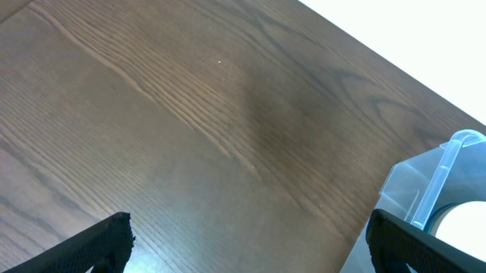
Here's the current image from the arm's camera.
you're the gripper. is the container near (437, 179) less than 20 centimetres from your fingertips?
No.
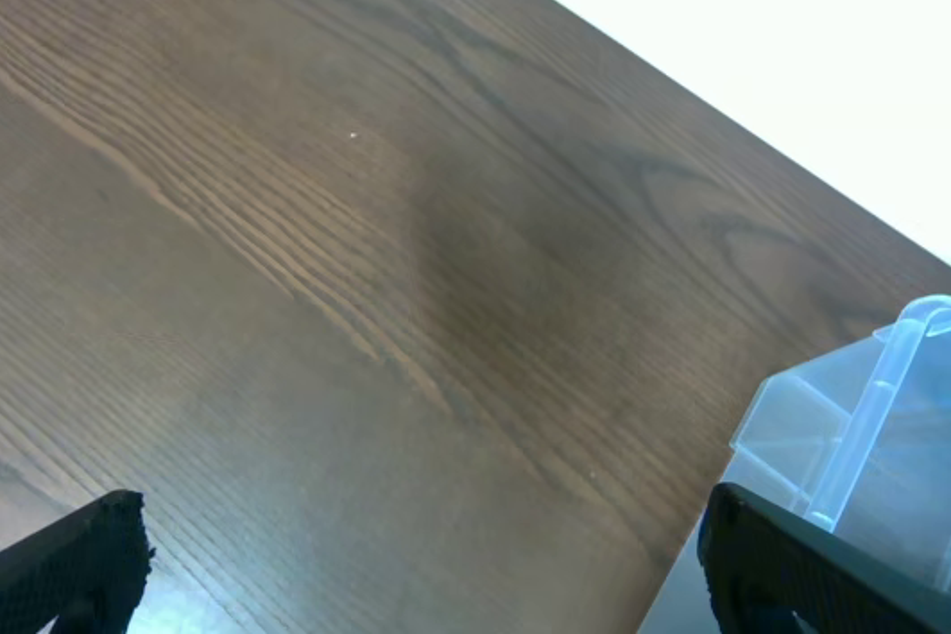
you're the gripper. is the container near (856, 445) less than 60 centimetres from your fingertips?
Yes.
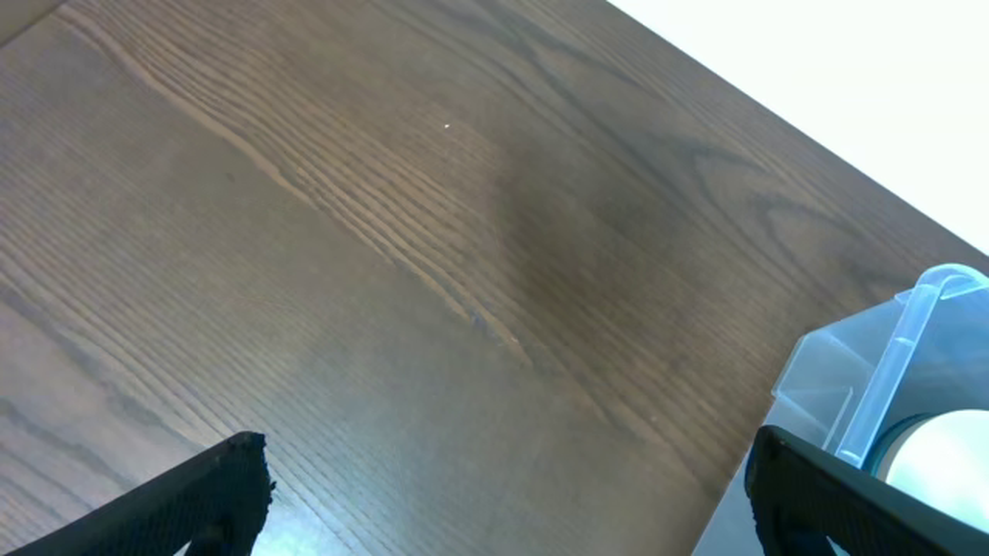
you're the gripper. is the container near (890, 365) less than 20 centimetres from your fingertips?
No.
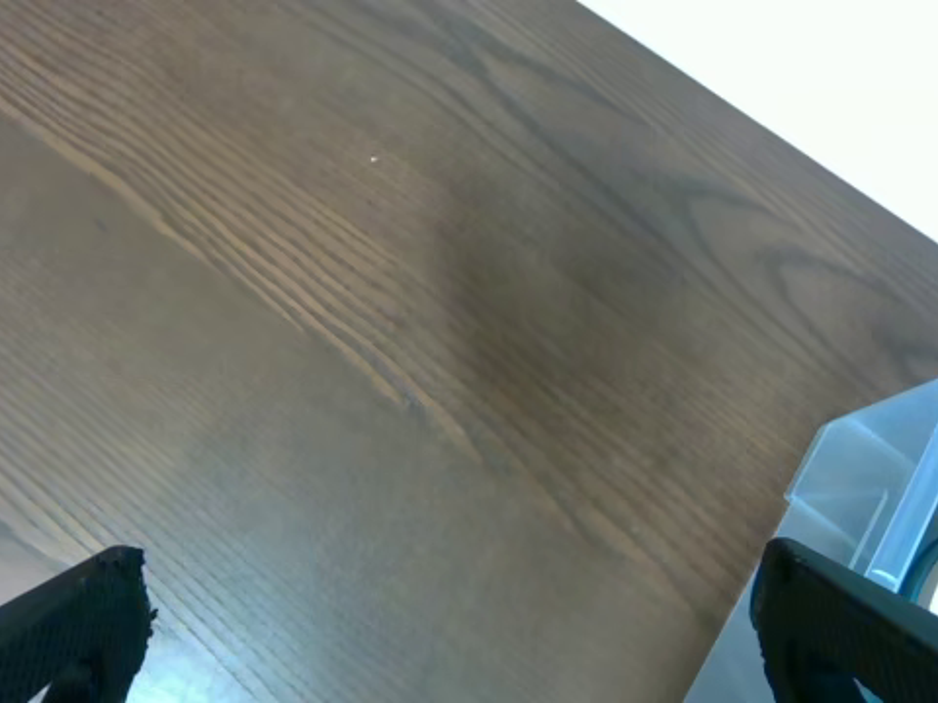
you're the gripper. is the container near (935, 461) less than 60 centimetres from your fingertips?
Yes.
